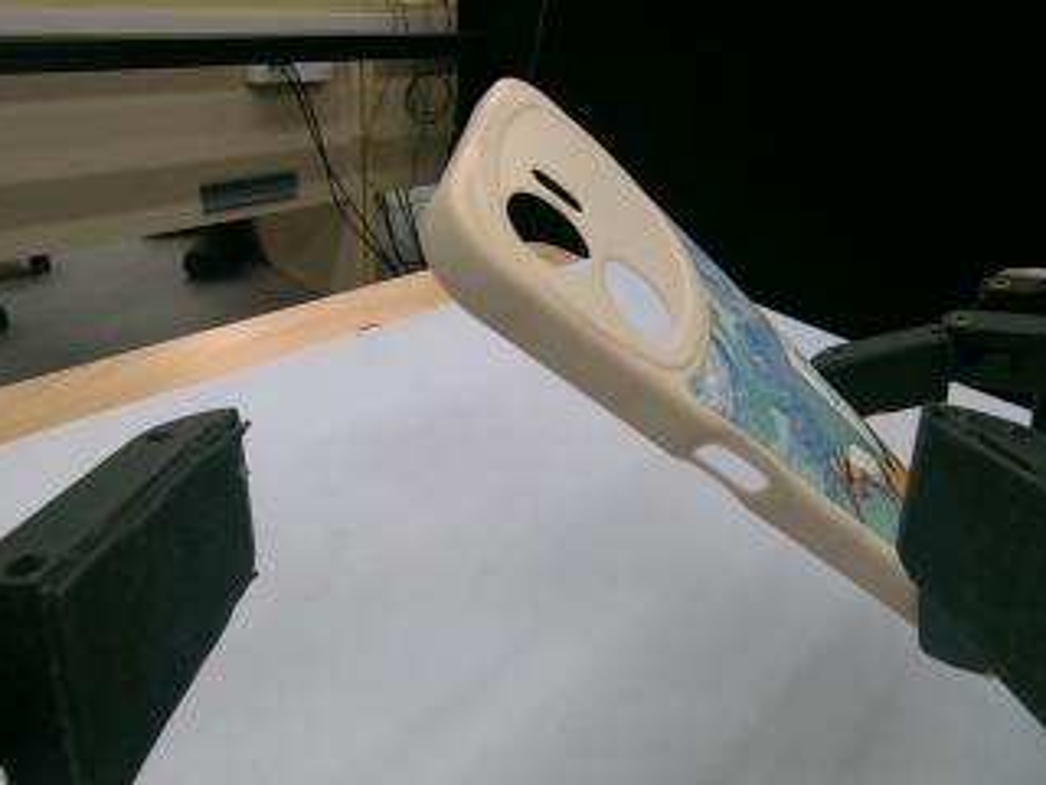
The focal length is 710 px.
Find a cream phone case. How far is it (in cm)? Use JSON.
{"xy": [599, 312], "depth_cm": 11.7}
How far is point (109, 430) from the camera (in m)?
0.37
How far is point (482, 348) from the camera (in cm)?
47.5
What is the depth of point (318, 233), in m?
1.83
